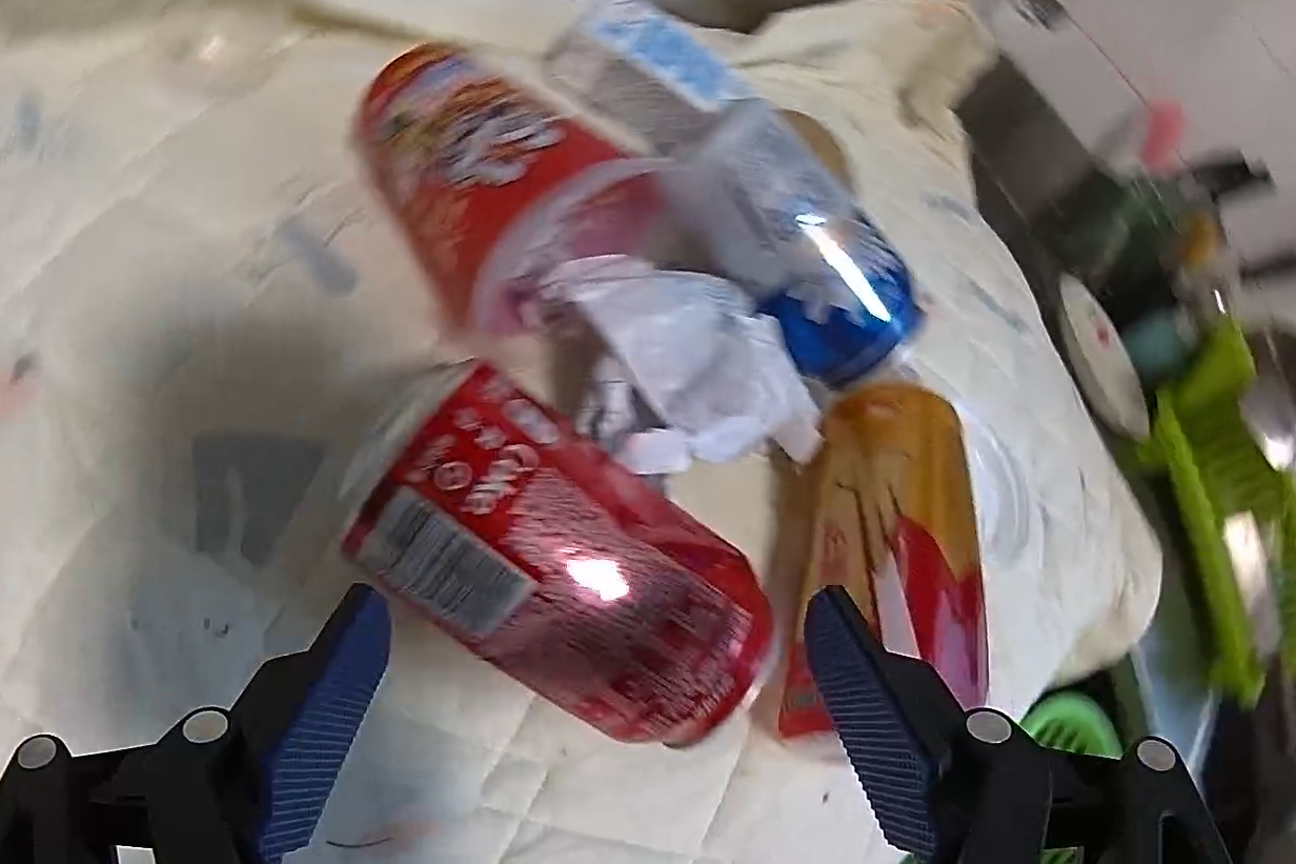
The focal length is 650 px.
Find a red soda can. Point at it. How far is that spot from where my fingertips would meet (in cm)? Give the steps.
Where the fingertips would meet: pixel (596, 593), depth ≈ 13.1 cm
Red soda can: pixel (561, 574), depth ≈ 13.9 cm
Forward = object depth - fingertip depth = 13.9 - 13.1 = 0.8 cm
Right of the fingertips ≈ -0.8 cm
Down from the fingertips ≈ -0.2 cm
Straight-line distance = √(forward² + right² + down²) = √(0.8² + (-0.8)² + (-0.2)²) = 1.1 cm
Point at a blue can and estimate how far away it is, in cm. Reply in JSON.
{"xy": [834, 280], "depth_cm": 21.5}
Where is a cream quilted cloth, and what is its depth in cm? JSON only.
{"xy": [99, 332], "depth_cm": 16.9}
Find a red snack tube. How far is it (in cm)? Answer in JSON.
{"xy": [486, 175], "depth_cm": 18.3}
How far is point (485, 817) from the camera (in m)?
0.162
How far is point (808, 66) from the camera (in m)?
0.461
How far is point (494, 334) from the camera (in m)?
0.233
